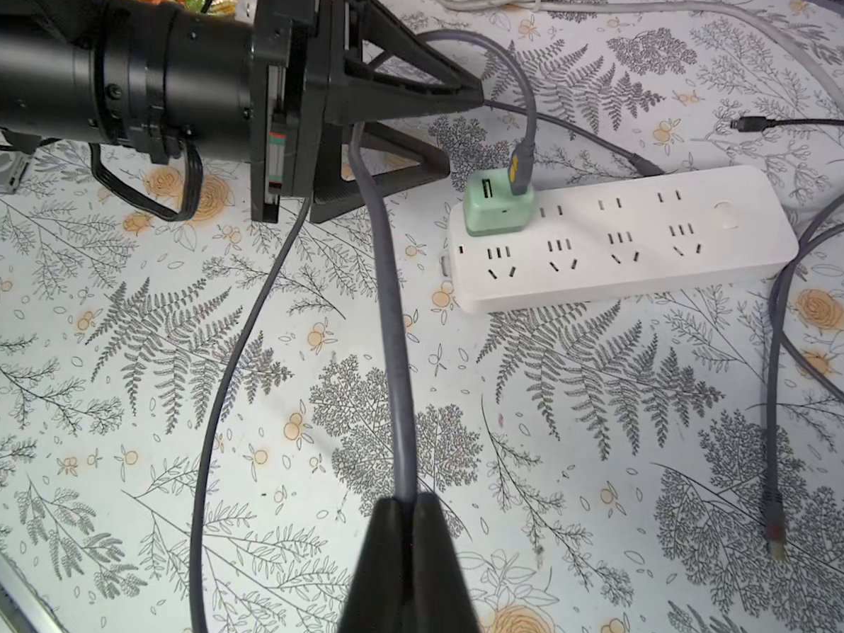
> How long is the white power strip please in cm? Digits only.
23.1
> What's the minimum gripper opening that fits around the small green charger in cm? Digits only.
4.6
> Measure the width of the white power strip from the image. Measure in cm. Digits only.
7.7
